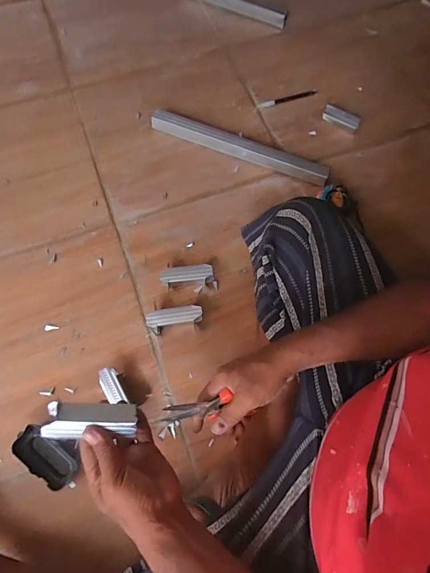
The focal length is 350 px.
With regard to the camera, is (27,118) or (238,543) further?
(27,118)

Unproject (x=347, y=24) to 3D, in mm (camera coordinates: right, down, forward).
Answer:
(331, -651, 870)

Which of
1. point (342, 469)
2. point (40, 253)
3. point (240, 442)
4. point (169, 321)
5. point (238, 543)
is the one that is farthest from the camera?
point (40, 253)

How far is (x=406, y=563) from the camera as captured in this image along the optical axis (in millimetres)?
231

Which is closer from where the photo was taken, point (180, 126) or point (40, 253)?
point (40, 253)

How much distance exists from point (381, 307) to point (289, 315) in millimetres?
140

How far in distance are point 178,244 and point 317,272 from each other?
0.991 ft

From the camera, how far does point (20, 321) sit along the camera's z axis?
2.142ft

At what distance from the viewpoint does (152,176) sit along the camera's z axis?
0.773 m

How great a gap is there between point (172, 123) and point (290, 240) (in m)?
0.428

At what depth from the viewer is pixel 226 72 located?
2.803ft

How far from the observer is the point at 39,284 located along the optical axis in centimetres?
67.8

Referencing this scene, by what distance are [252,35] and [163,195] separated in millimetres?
505

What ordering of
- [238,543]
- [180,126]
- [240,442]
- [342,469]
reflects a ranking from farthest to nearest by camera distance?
[180,126]
[240,442]
[238,543]
[342,469]

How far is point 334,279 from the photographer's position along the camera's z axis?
0.499 meters

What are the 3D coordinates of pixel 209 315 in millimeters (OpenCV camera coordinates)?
(-9, 55, 650)

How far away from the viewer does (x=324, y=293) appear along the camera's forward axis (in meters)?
0.504

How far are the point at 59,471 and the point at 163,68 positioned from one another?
86.5cm

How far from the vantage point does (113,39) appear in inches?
34.90

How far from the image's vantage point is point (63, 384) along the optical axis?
2.015 feet

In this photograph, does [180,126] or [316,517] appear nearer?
[316,517]

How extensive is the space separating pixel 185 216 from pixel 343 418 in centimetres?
49.6

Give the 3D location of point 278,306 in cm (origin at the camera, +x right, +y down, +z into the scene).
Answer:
(9.9, 3.2, 53.9)
